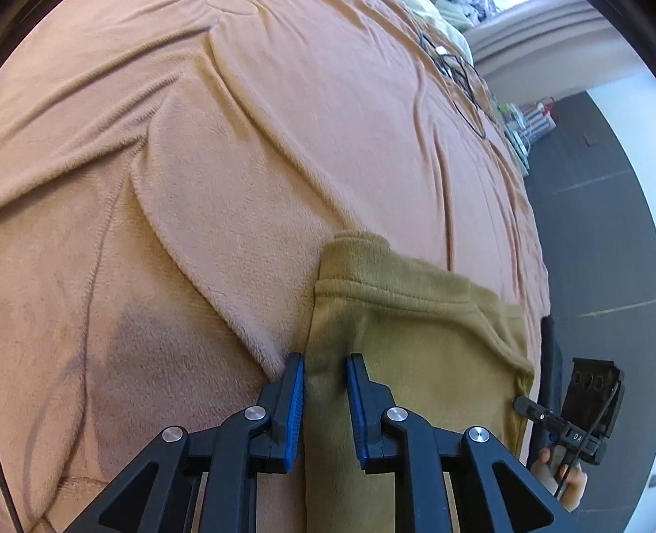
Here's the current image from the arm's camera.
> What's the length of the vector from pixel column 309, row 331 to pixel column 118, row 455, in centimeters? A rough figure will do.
That's roughly 10 cm.
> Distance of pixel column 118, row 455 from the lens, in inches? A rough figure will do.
Approximately 2 in.
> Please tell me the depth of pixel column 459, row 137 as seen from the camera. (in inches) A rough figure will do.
Its depth is about 13 in.
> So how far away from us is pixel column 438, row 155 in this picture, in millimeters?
Pixel column 438, row 155 sits about 256 mm away.
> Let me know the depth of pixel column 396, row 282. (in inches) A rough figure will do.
5 in from the camera.
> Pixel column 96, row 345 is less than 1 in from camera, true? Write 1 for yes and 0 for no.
0
